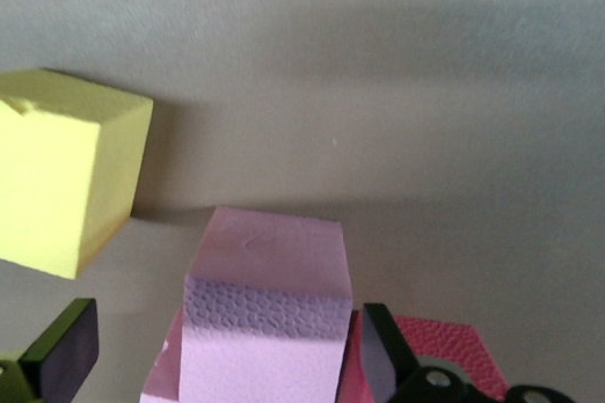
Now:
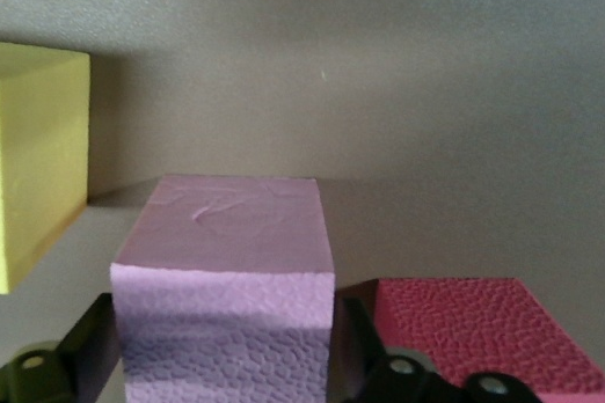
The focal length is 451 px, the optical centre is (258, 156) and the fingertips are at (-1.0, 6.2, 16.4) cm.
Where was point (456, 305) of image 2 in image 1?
[417, 341]
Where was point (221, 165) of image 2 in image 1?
[245, 199]
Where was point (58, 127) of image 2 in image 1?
[125, 157]
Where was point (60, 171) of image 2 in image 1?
[120, 190]
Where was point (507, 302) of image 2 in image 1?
[460, 345]
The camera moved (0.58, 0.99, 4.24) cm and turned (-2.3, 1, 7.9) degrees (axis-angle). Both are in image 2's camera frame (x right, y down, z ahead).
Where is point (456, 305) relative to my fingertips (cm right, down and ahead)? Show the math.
Same point in image 1: (417, 341)
Lens distortion: small
Corrected for the turn = (417, 341) rotated by (2.3, -1, -7.9) degrees = (428, 297)
Disparity in x = 428 - 456 = -28 px
Pixels from centre = 428 - 258 = 170 px
Depth = (focal length * move right - pixels from centre * move ahead) / disparity = (451 * 0.58 - 170 * 4.24) / (-28) = (261.58 - 720.8) / (-28) = -459.22 / (-28) = 16.4 cm
Right of the camera = (x - centre x) * depth / focal length = (456 - 258) * 16.4 / 451 = 7.2 cm
Down from the camera = (y - centre y) * depth / focal length = (305 - 156) * 16.4 / 451 = 5.4 cm
Offset = (right, down, depth) - fingertips = (7.2, 5.4, 16.4) - (-1.0, 6.2, 16.4) = (8.2, -0.8, 0.0) cm
Is that point where the fingertips would close? no
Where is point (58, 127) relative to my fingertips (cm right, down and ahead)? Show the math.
Same point in image 1: (125, 157)
Lens distortion: small
Corrected for the turn = (125, 157) rotated by (2.3, -1, -7.9) degrees = (117, 158)
Disparity in x = 117 - 58 = 59 px
Pixels from centre = 117 - 258 = -141 px
Depth = (focal length * move right - pixels from centre * move ahead) / disparity = (451 * 0.58 - (-141) * 4.24) / 59 = (261.58 - (-597.84)) / 59 = 859.42 / 59 = 14.6 cm
Right of the camera = (x - centre x) * depth / focal length = (58 - 258) * 14.6 / 451 = -6.5 cm
Down from the camera = (y - centre y) * depth / focal length = (127 - 156) * 14.6 / 451 = -0.9 cm
Offset = (right, down, depth) - fingertips = (-6.5, -0.9, 14.6) - (-1.0, 6.2, 16.4) = (-5.5, -7.1, -1.8) cm
Is that point where the fingertips would close? no
